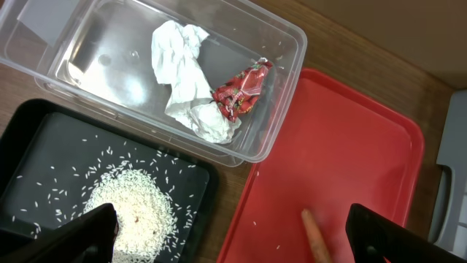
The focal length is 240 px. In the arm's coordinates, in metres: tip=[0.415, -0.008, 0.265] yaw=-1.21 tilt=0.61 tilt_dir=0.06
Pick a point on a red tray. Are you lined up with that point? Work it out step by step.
Red tray: at (343, 161)
Spot straight below the gripper: (196, 176)
Gap right in the picture ≈ 0.256 m
Gap up in the picture ≈ 0.026 m
Picture right, in the arm's axes = (cos(yaw), sin(yaw)) = (cos(-1.21), sin(-1.21)) = (0.353, -0.936)
Picture up, in the arm's axes = (-sin(yaw), cos(yaw)) = (0.936, 0.353)
Move = gap right · picture right + gap up · picture up = 0.256 · (0.353, -0.936) + 0.026 · (0.936, 0.353) = (0.115, -0.230) m
Target = tip + move = (0.415, -0.008) + (0.115, -0.230) = (0.530, -0.238) m
Length of the move = √(0.115² + (-0.230)²) = 0.257 m
Lined up (within 0.02 m)? 0.257 ≥ 0.02, so no
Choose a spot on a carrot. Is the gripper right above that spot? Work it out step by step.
Carrot: at (319, 252)
Spot straight below the gripper: (196, 176)
Gap right in the picture ≈ 0.193 m
Gap up in the picture ≈ -0.115 m
Picture right, in the arm's axes = (cos(yaw), sin(yaw)) = (cos(-1.21), sin(-1.21)) = (0.353, -0.936)
Picture up, in the arm's axes = (-sin(yaw), cos(yaw)) = (0.936, 0.353)
Move = gap right · picture right + gap up · picture up = 0.193 · (0.353, -0.936) + (-0.115) · (0.936, 0.353) = (-0.040, -0.221) m
Target = tip + move = (0.415, -0.008) + (-0.040, -0.221) = (0.375, -0.229) m
Length of the move = √((-0.040)² + (-0.221)²) = 0.225 m
Lined up (within 0.02 m)? 0.225 ≥ 0.02, so no
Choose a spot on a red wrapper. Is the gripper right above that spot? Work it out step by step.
Red wrapper: at (236, 97)
Spot straight below the gripper: (196, 176)
Gap right in the picture ≈ 0.054 m
Gap up in the picture ≈ 0.118 m
Picture right, in the arm's axes = (cos(yaw), sin(yaw)) = (cos(-1.21), sin(-1.21)) = (0.353, -0.936)
Picture up, in the arm's axes = (-sin(yaw), cos(yaw)) = (0.936, 0.353)
Move = gap right · picture right + gap up · picture up = 0.054 · (0.353, -0.936) + 0.118 · (0.936, 0.353) = (0.130, -0.009) m
Target = tip + move = (0.415, -0.008) + (0.130, -0.009) = (0.545, -0.017) m
Length of the move = √(0.130² + (-0.009)²) = 0.130 m
Lined up (within 0.02 m)? 0.130 ≥ 0.02, so no
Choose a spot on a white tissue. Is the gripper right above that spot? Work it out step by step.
White tissue: at (177, 40)
Spot straight below the gripper: (196, 176)
Gap right in the picture ≈ -0.035 m
Gap up in the picture ≈ 0.192 m
Picture right, in the arm's axes = (cos(yaw), sin(yaw)) = (cos(-1.21), sin(-1.21)) = (0.353, -0.936)
Picture up, in the arm's axes = (-sin(yaw), cos(yaw)) = (0.936, 0.353)
Move = gap right · picture right + gap up · picture up = -0.035 · (0.353, -0.936) + 0.192 · (0.936, 0.353) = (0.167, 0.101) m
Target = tip + move = (0.415, -0.008) + (0.167, 0.101) = (0.582, 0.093) m
Length of the move = √(0.167² + 0.101²) = 0.195 m
Lined up (within 0.02 m)? 0.195 ≥ 0.02, so no
